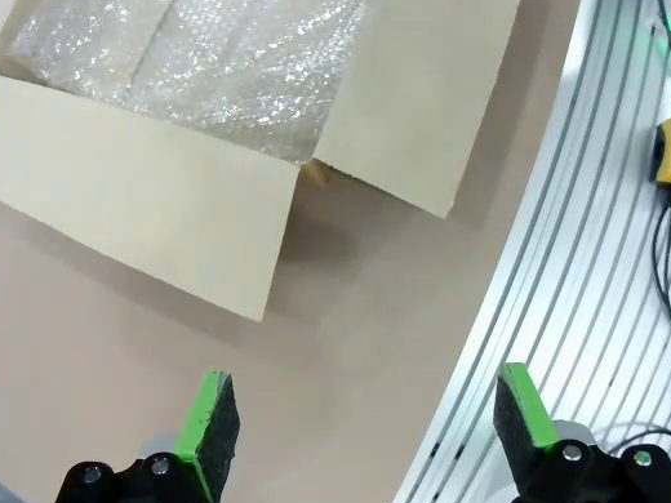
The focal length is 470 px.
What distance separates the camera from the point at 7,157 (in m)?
0.375

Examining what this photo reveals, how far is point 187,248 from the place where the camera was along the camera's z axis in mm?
352

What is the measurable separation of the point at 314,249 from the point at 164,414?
0.720ft

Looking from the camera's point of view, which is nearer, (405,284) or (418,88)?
(418,88)

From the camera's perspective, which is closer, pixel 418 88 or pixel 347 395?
pixel 418 88

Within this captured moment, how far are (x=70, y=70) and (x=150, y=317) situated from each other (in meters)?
0.274

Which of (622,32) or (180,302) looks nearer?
(180,302)

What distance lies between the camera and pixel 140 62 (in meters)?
0.408

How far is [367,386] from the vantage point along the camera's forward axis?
39.8cm

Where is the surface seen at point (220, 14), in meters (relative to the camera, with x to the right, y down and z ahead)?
(-0.112, -0.225, 0.399)

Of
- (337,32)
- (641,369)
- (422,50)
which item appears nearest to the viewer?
(422,50)

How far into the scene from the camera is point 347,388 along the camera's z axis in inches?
15.72

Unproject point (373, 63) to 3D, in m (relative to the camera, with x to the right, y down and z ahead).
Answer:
(0.025, -0.128, 0.300)

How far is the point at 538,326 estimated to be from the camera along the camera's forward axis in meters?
0.519

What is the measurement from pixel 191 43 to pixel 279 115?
0.122 metres

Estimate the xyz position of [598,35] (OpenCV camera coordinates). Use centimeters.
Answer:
(35.0, -29.3, 51.3)

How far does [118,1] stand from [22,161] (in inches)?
7.31

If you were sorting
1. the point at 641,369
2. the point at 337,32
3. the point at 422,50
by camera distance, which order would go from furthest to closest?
the point at 641,369 > the point at 337,32 > the point at 422,50

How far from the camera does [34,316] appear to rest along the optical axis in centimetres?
43.7

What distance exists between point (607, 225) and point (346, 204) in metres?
0.345

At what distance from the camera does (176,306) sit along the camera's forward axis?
16.41 inches

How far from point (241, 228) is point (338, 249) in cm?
9.9

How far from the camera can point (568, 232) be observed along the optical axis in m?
0.518
